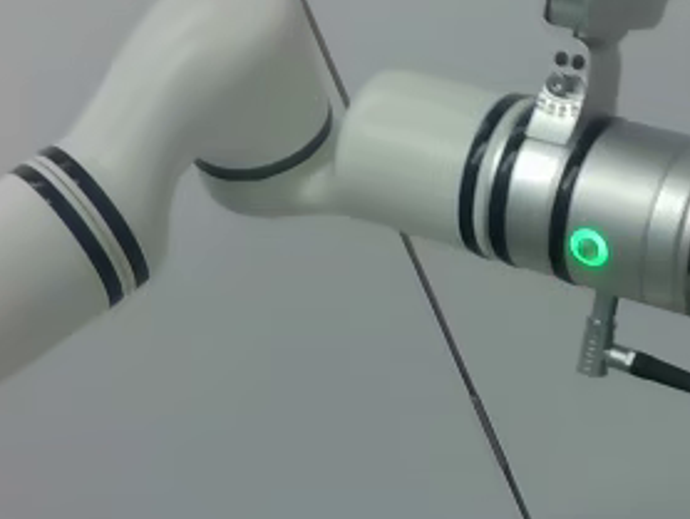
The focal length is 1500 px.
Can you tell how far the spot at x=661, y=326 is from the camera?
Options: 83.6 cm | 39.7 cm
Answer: 83.6 cm
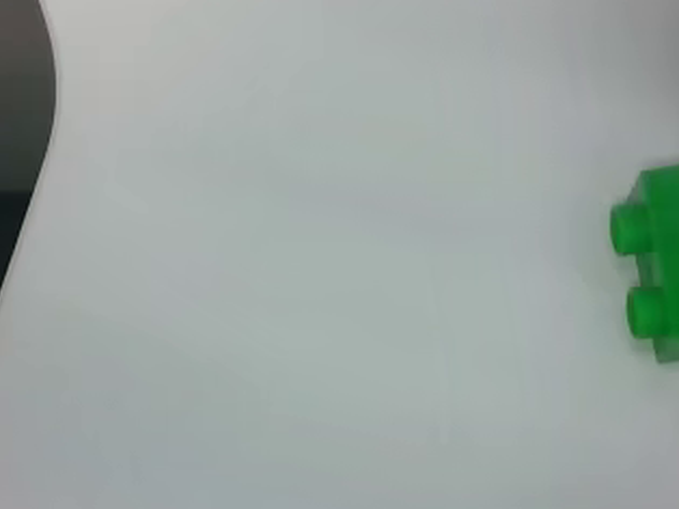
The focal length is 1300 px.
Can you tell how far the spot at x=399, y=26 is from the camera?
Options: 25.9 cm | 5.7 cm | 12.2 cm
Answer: 25.9 cm
